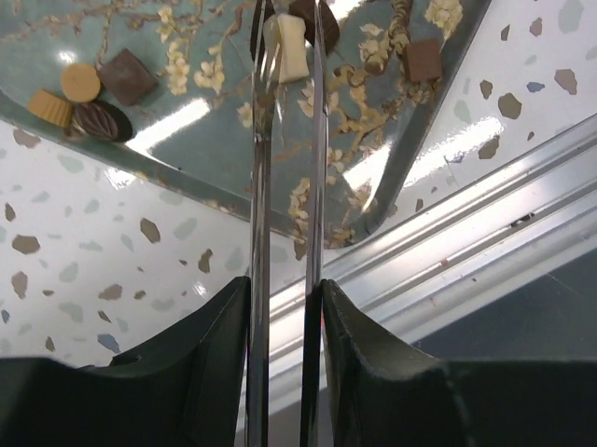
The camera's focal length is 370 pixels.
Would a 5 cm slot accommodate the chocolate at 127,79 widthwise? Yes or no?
yes

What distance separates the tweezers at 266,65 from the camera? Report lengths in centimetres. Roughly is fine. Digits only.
17

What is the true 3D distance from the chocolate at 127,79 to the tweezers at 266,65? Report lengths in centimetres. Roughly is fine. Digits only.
11

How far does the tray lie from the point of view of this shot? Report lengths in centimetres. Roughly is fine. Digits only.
25

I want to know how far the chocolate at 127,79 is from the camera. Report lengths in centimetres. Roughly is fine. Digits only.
23

